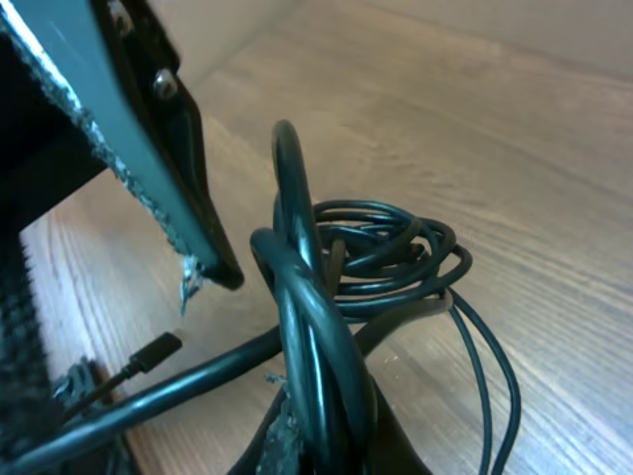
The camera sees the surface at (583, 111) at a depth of 0.515 meters.
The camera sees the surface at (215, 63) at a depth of 0.909 meters.
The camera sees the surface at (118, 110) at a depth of 0.079 meters.
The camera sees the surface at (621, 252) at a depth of 0.410 meters.
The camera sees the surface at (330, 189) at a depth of 0.602 meters.
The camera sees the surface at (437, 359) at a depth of 0.425 meters.
